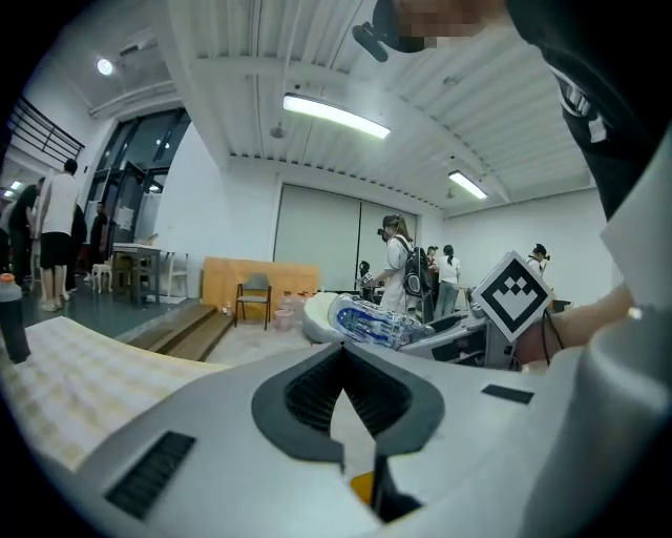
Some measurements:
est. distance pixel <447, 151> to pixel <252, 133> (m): 2.96
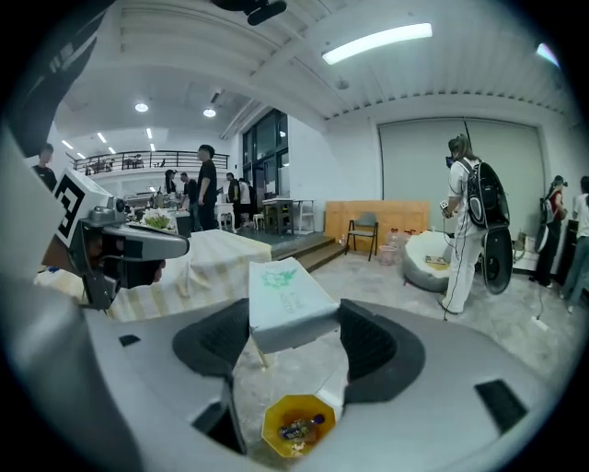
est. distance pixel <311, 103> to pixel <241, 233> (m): 3.15
